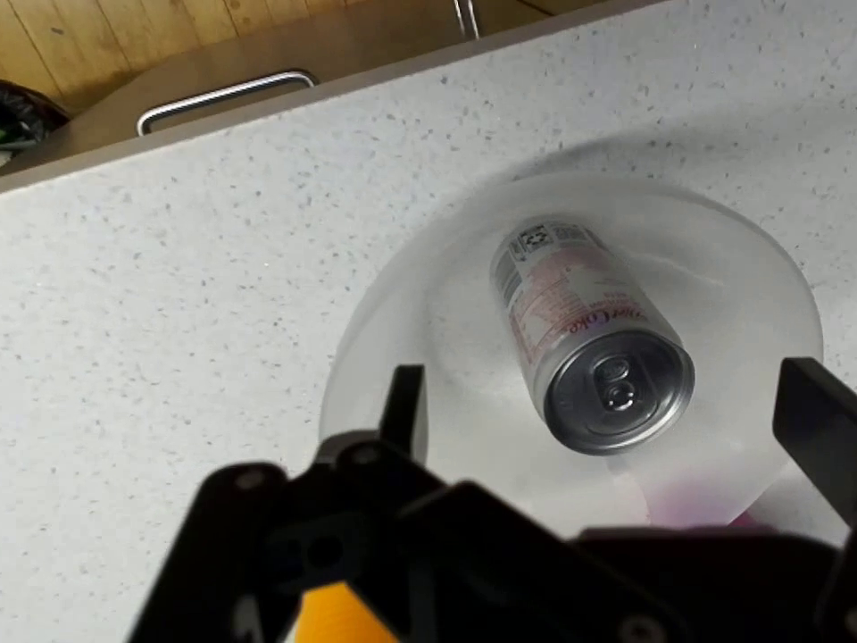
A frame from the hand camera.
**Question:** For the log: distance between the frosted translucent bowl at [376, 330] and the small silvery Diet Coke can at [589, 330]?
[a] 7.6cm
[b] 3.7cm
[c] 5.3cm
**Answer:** a

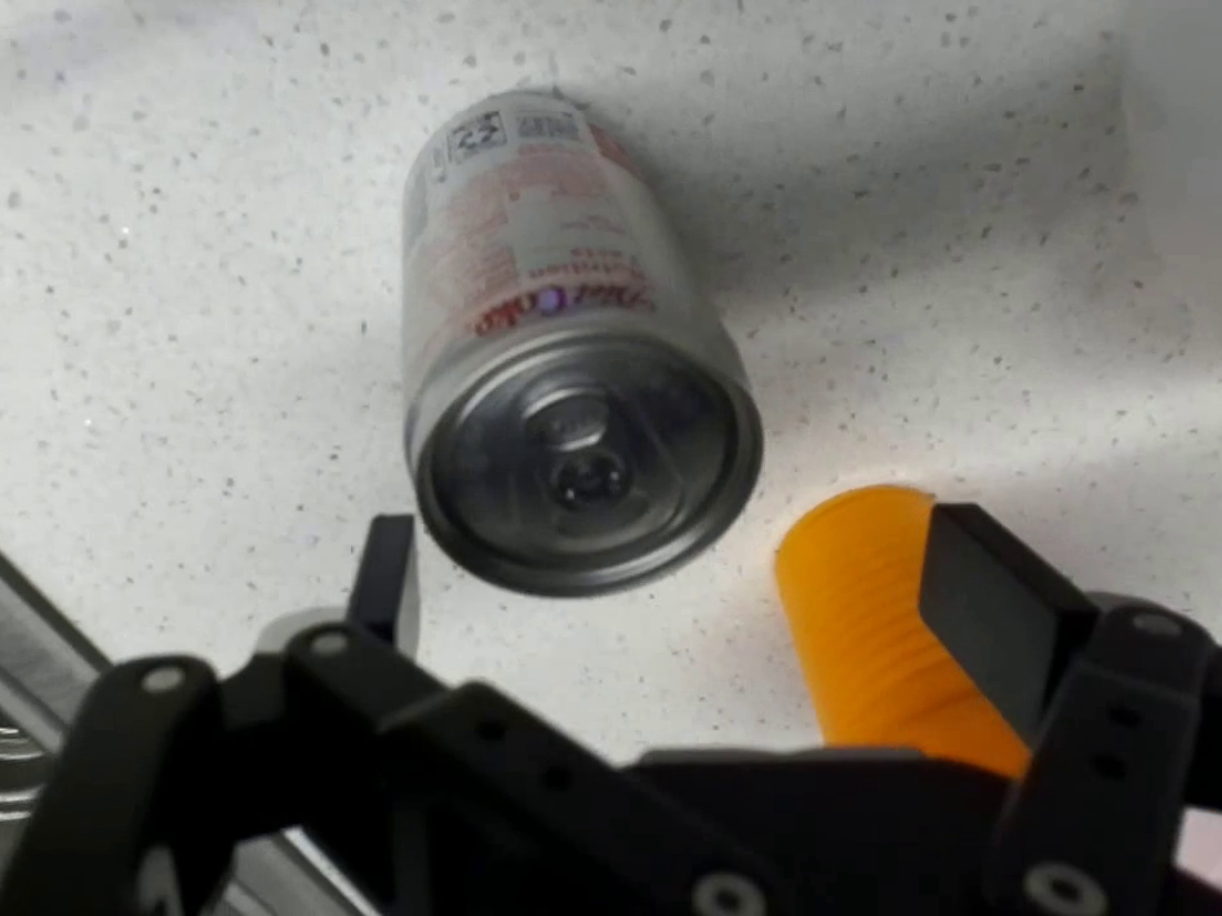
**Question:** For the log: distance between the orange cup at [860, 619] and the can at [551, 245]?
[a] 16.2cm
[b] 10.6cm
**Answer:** a

